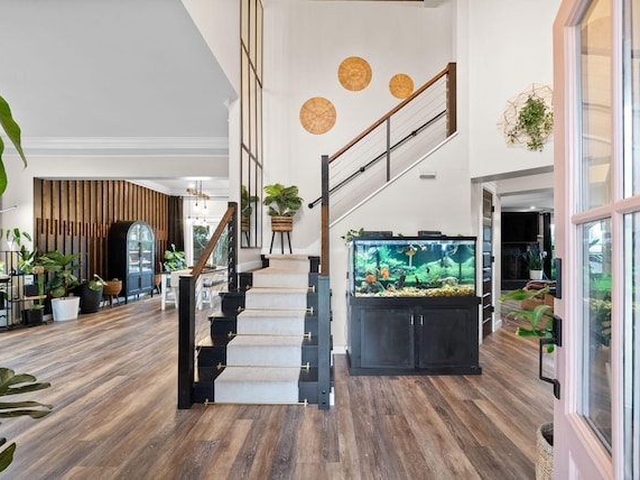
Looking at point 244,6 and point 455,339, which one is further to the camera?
point 244,6

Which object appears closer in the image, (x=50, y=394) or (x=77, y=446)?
(x=77, y=446)

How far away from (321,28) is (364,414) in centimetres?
580

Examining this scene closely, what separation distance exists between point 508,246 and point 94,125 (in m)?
11.6

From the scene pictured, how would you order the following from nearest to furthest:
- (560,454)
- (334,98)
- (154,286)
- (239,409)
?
(560,454) < (239,409) < (334,98) < (154,286)

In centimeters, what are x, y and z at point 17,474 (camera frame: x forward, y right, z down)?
(231, -181, 141)

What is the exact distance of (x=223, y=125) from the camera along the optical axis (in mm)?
5919

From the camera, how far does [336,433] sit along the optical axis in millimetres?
2698

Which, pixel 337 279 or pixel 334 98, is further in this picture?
pixel 334 98

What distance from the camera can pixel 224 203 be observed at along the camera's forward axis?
12.8 metres

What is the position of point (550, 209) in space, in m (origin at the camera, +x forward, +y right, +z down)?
(10.98, 6.98, -0.93)

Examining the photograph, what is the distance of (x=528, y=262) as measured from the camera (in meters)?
11.8

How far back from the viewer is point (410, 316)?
3953 millimetres

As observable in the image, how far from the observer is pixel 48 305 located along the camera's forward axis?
7.24 m

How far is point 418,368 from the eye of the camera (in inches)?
154

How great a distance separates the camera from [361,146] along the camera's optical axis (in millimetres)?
5950

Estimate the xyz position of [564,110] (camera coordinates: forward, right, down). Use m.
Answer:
(1.09, 0.73, -0.39)

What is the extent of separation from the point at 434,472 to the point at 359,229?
2858 millimetres

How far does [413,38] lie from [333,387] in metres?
5.60

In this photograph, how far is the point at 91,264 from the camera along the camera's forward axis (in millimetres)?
8492

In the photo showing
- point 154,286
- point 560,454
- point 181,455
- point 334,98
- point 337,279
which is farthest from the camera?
point 154,286

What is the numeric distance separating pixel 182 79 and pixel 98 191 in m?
5.63

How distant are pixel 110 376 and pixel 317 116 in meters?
4.55
